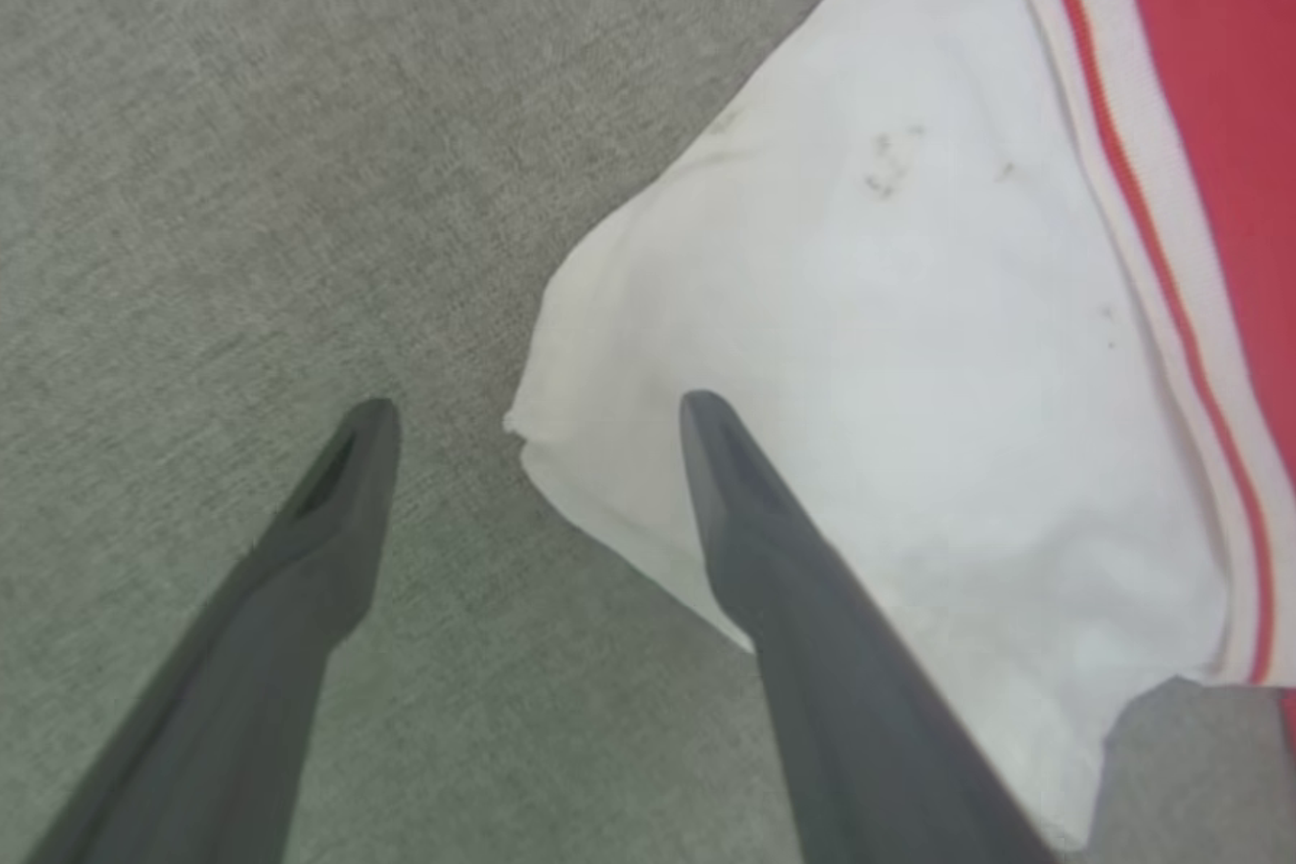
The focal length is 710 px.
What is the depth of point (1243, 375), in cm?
12.3
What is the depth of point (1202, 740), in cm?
12.9
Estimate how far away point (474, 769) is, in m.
0.117
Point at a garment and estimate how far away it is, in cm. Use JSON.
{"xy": [857, 272], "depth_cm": 12.0}
